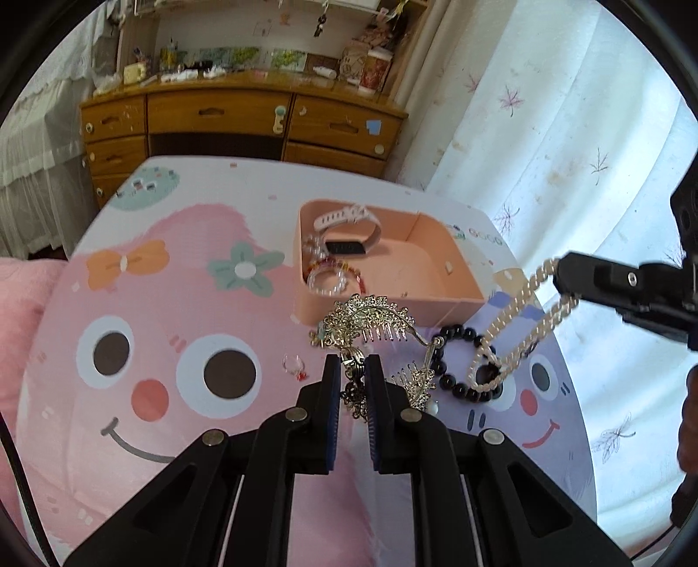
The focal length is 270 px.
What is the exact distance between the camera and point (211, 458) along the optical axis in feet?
0.182

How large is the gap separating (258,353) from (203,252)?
12.7 centimetres

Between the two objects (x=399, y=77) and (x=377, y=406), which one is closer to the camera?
(x=377, y=406)

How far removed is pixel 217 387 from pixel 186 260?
0.137 meters

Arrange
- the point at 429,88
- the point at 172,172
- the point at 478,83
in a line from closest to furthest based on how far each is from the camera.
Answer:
the point at 172,172
the point at 478,83
the point at 429,88

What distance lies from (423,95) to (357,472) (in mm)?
898

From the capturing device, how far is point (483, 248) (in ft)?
1.333

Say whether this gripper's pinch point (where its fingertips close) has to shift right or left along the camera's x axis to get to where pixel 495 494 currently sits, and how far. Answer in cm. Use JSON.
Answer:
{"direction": "right", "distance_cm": 3.5}

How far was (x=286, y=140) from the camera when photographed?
72.5cm

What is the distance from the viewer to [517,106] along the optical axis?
0.359 metres

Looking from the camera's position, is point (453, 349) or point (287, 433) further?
point (453, 349)

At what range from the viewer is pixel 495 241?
1.445ft

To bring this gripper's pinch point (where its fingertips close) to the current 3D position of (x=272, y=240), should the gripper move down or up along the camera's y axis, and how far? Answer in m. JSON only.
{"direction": "up", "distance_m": 0.095}

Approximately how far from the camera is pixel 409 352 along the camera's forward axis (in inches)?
9.54

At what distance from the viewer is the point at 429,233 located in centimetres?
32.1

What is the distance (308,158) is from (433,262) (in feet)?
2.143

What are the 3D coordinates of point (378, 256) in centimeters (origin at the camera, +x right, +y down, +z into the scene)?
(3.6, -4.5, 31.0)

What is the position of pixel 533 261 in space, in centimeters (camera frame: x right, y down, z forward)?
(32.7, -6.1, 39.0)

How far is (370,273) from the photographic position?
11.37 inches

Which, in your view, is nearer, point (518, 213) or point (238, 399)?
point (238, 399)

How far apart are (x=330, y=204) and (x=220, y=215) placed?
134 mm

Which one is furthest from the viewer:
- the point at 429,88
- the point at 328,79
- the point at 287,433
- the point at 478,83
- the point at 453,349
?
the point at 328,79

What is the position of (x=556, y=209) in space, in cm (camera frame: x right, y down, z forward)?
(34.1, -14.1, 32.6)

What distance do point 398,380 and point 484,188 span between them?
0.527m

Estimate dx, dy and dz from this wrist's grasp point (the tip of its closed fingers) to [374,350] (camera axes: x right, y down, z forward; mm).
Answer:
(23, 14, 104)

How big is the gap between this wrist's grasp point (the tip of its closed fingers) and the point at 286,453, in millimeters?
71

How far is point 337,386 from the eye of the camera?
101 mm
